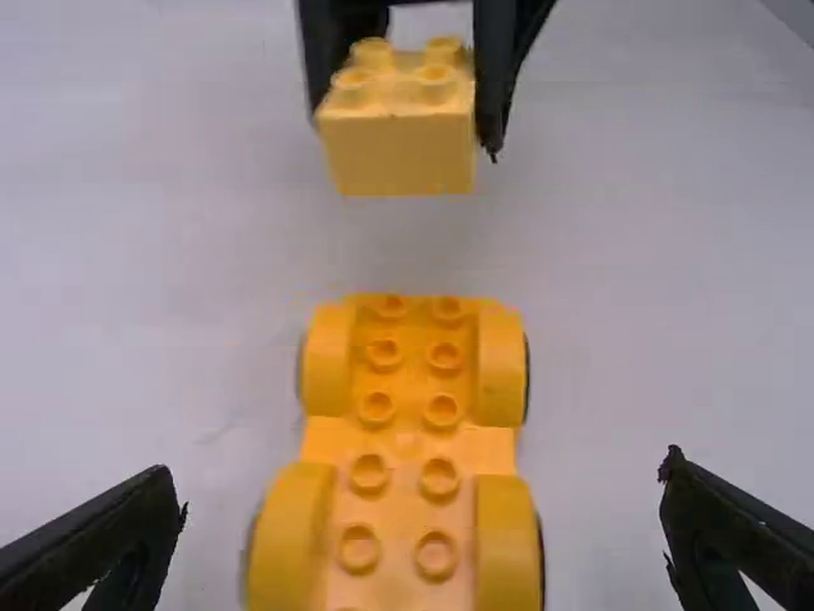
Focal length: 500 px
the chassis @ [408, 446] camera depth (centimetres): 12
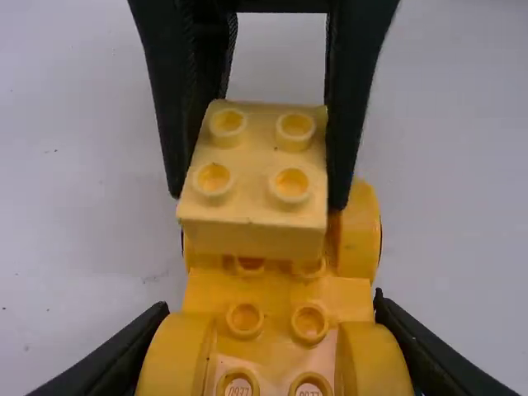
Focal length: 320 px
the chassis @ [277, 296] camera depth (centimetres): 9
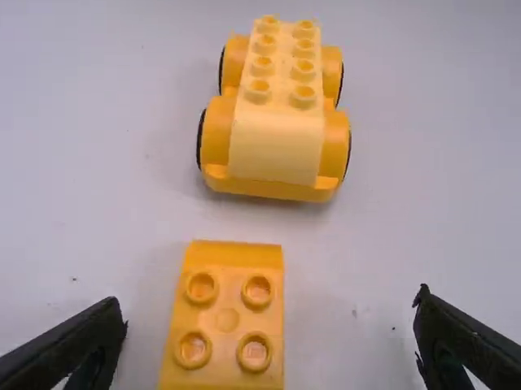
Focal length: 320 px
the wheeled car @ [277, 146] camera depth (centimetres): 11
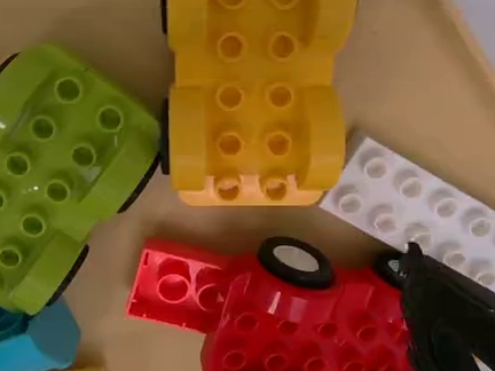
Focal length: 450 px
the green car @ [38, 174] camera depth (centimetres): 15
